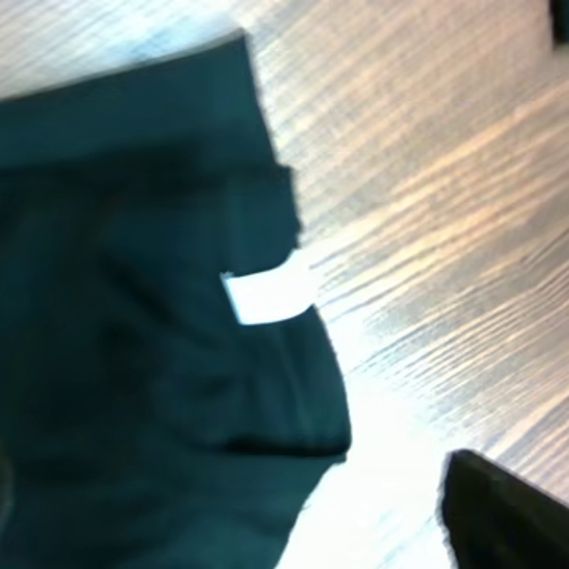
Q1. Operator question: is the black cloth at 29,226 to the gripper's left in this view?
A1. yes

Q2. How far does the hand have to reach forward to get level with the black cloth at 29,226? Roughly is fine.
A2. 13 centimeters

